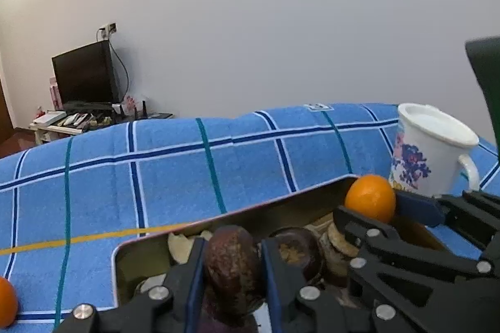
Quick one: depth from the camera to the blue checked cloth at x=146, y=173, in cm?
24.1

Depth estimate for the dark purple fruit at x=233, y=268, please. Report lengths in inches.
3.7

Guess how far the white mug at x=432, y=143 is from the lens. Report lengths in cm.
17.4

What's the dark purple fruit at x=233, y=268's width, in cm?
2.2

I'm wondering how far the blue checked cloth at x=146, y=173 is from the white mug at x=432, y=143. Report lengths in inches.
10.8

